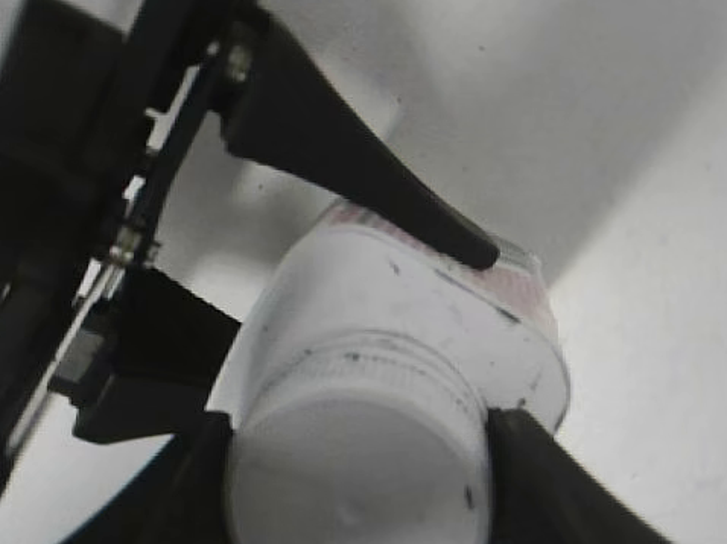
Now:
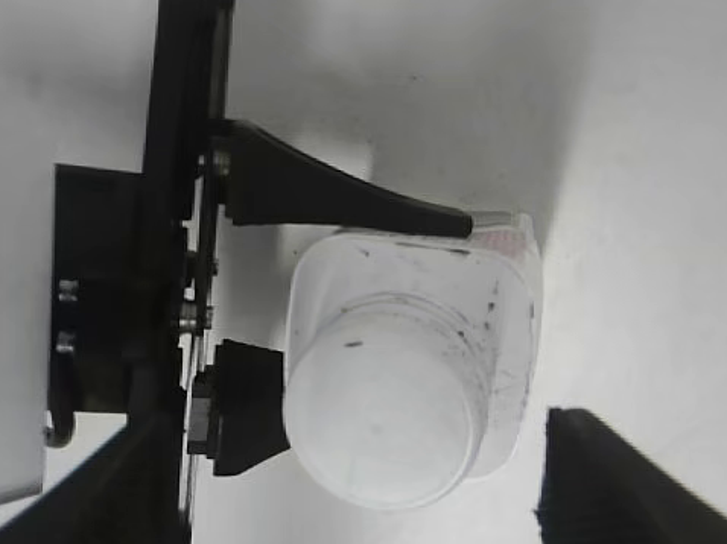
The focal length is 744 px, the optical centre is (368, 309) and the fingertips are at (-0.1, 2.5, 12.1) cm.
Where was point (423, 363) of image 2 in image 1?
[439, 464]
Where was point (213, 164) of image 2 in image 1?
[227, 61]
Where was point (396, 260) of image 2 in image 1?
[430, 295]
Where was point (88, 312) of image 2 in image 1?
out of view
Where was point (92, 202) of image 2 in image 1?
[54, 49]
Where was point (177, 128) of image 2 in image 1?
out of view
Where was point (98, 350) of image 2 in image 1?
out of view
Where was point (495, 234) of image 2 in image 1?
[515, 278]
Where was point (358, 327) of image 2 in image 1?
[371, 386]
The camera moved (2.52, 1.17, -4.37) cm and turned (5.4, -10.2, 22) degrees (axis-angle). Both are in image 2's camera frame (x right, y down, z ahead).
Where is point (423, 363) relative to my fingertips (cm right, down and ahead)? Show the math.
Match in image 1: (439, 464)
Lens distortion: small
Corrected for the turn = (439, 464) rotated by (-5.4, 10.2, -22) degrees = (648, 478)
Disparity in x = 648 − 423 = 225 px
Pixels from centre = 648 − 368 = 280 px
Depth = (focal length × move right − pixels from centre × move ahead) / disparity = (744 × 2.52 − 280 × (-4.37)) / 225 = (1874.88 − (-1223.6)) / 225 = 3098.48 / 225 = 13.8 cm
Right of the camera = (x − centre x) × depth / focal length = (423 − 368) × 13.8 / 744 = 1.0 cm
Down from the camera = (y − centre y) × depth / focal length = (363 − 309) × 13.8 / 744 = 1.0 cm
Offset = (right, down, depth) − fingertips = (1.0, 1.0, 13.8) − (-0.1, 2.5, 12.1) = (1.1, -1.5, 1.7) cm
If I closed now, would that point be between the fingertips? no
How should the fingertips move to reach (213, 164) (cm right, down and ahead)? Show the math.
Match in image 1: (227, 61)
Lens distortion: small
Corrected for the turn = (227, 61) rotated by (-5.4, 10.2, -22) degrees = (295, 183)
Disparity in x = 295 − 213 = 82 px
Pixels from centre = 295 − 368 = -73 px
Depth = (focal length × move right − pixels from centre × move ahead) / disparity = (744 × 2.52 − (-73) × (-4.37)) / 82 = (1874.88 − 319.01) / 82 = 1555.87 / 82 = 19.0 cm
Right of the camera = (x − centre x) × depth / focal length = (213 − 368) × 19.0 / 744 = -4.0 cm
Down from the camera = (y − centre y) × depth / focal length = (164 − 309) × 19.0 / 744 = -3.7 cm
Offset = (right, down, depth) − fingertips = (-4.0, -3.7, 19.0) − (-0.1, 2.5, 12.1) = (-3.9, -6.2, 6.9) cm
If I closed now, would that point be between the fingertips? no
